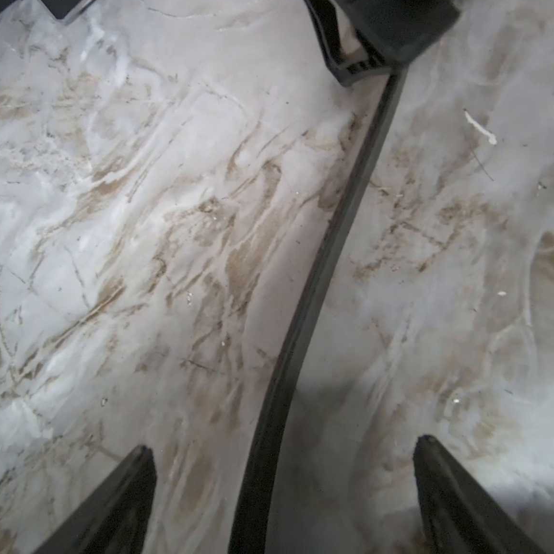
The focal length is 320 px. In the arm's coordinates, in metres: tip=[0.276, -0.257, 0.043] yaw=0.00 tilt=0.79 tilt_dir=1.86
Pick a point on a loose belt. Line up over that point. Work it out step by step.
Loose belt: at (336, 238)
Going straight down, the gripper lands at: (296, 440)
Gap right in the picture: about 0.019 m
Gap up in the picture: about 0.075 m
Picture right, in the arm's axes = (cos(yaw), sin(yaw)) = (cos(0.00), sin(0.00)) = (1.000, 0.000)
Picture up, in the arm's axes = (-sin(yaw), cos(yaw)) = (0.000, 1.000)
Move = gap right * picture right + gap up * picture up = 0.019 * (1.000, 0.000) + 0.075 * (0.000, 1.000) = (0.019, 0.075) m
Target = tip + move = (0.276, -0.257) + (0.019, 0.075) = (0.295, -0.182) m
Distance to move = sqrt(0.019^2 + 0.075^2) = 0.077 m
Lined up to begin with (within 0.02 m)? 0.077 >= 0.02, so no
